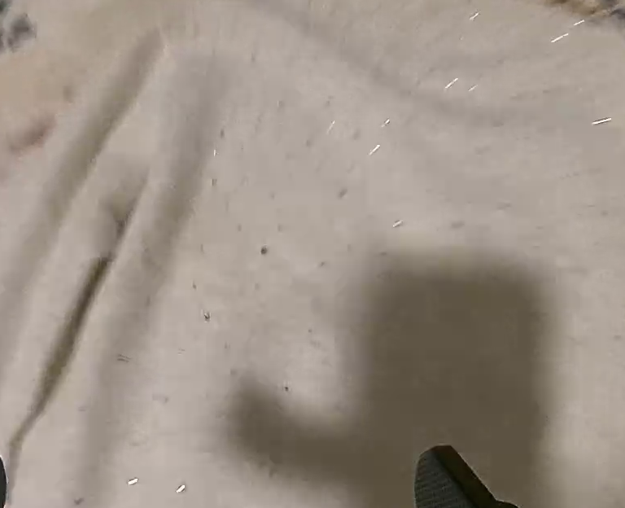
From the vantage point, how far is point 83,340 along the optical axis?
27.3 centimetres

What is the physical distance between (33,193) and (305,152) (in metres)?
0.199

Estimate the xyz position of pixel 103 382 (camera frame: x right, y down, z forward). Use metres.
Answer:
(-0.119, 0.074, 0.264)

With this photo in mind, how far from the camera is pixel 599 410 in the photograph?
0.823 feet

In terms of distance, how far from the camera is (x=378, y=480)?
0.242 metres

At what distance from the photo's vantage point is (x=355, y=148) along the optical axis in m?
0.314

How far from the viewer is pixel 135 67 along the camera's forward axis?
365mm

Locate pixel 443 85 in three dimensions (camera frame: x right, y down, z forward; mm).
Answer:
(96, -119, 333)

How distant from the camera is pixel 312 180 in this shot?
0.307 m

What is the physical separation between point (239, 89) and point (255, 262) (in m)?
0.130

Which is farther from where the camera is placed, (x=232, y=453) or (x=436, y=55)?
(x=436, y=55)

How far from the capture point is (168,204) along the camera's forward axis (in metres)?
0.303

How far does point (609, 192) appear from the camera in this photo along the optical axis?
29.8 centimetres

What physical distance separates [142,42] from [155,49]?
0.065 ft

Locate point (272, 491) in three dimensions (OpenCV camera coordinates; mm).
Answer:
(-18, 124, 241)

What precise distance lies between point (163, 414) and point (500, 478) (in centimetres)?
19.1

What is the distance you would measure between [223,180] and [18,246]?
154mm

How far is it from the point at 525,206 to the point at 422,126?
83 mm

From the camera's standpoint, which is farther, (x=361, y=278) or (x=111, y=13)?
(x=111, y=13)

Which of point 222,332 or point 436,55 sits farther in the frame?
point 436,55

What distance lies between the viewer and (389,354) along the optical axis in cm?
26.8
